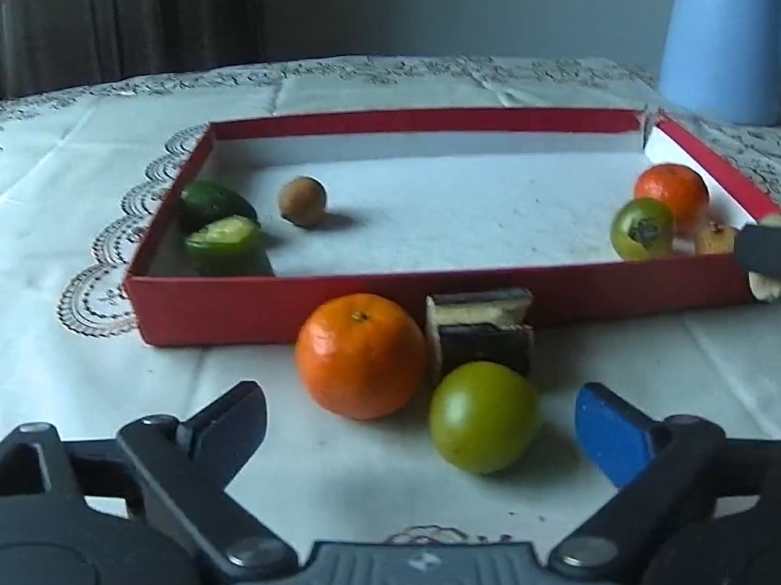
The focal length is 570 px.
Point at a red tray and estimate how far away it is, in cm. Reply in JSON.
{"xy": [467, 169], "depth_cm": 35.9}
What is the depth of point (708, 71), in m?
0.51
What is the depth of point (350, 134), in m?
0.36
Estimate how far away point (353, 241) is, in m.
0.28
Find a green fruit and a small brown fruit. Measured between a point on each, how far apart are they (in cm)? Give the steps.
Green fruit: at (483, 419), depth ≈ 15.6 cm
Small brown fruit: at (302, 200), depth ≈ 28.3 cm
Difference across the image ≈ 10.8 cm
Depth difference = 28.3 - 15.6 = 12.7 cm
Distance = √(difference across the image² + depth difference²) = √(10.8² + 12.7²) = 16.7 cm
